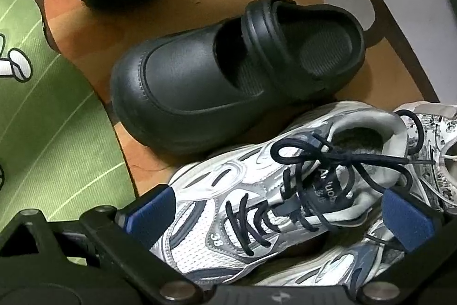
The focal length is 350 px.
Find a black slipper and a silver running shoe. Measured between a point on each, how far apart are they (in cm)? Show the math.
Black slipper: pixel (186, 92), depth ~ 26.6 cm
Silver running shoe: pixel (248, 203), depth ~ 25.4 cm
Difference across the image ~ 9.8 cm
Depth difference = 26.6 - 25.4 = 1.2 cm
Total distance = sqrt(difference across the image**2 + depth difference**2) = sqrt(9.8**2 + 1.2**2) = 9.9 cm
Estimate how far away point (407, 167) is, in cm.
29.4
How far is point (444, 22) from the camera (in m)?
0.47
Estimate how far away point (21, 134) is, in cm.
28.2
